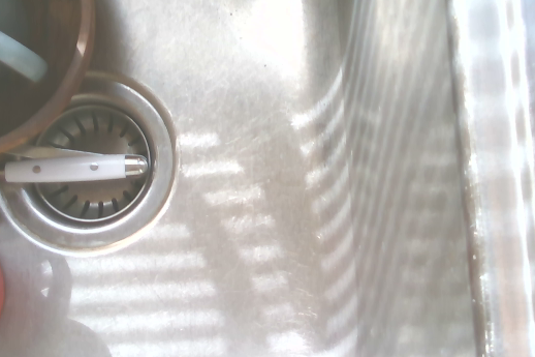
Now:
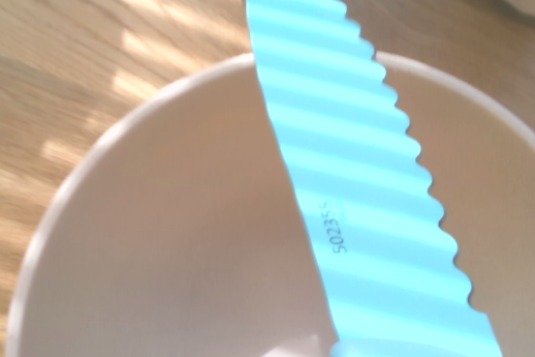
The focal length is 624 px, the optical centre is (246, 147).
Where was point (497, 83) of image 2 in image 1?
out of view
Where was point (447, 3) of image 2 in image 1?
out of view
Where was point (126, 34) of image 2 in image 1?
out of view
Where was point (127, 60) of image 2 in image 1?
out of view
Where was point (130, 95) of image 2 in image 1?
out of view
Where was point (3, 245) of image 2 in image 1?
out of view
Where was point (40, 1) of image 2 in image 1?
out of view
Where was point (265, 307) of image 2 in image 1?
out of view
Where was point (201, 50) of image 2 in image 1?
out of view
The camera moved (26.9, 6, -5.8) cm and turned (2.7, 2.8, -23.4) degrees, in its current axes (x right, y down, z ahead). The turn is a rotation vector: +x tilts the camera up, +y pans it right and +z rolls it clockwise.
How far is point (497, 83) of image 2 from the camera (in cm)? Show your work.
Same point in image 1: out of view, so can't triangulate
Depth ≈ 29.2 cm
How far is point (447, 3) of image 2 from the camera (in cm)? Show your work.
Same point in image 1: out of view, so can't triangulate
Depth ≈ 29.2 cm
